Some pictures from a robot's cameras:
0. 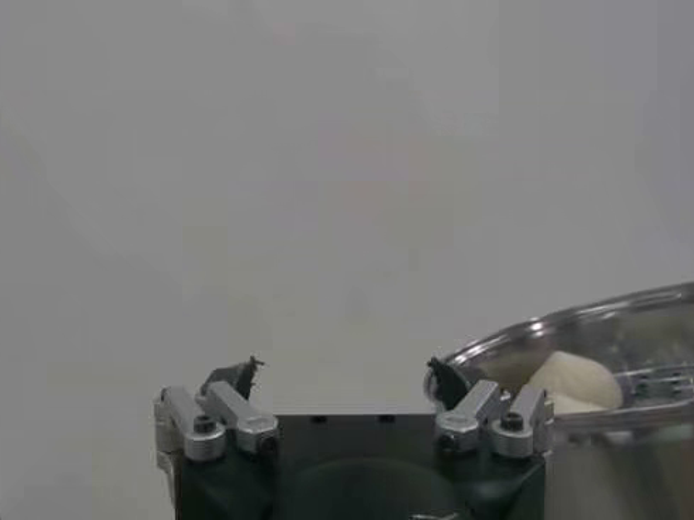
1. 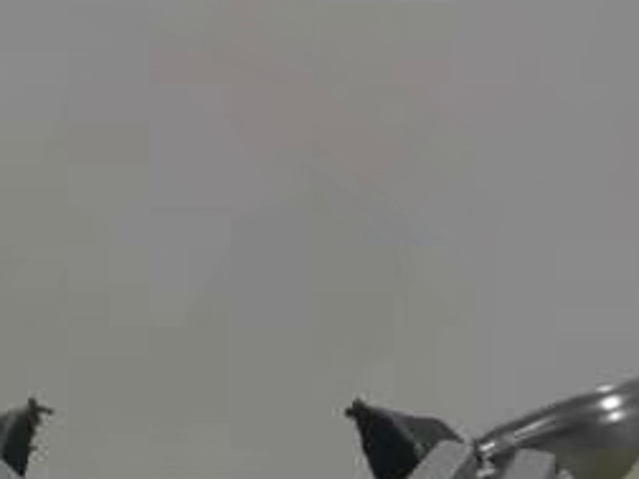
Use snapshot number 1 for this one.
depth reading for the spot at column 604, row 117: 67.1 centimeters.
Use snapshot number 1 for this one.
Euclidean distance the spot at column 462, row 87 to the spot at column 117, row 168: 26.1 centimeters.
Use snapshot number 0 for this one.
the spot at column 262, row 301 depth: 60.2 centimeters.
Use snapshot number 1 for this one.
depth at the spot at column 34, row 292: 57.3 centimeters.
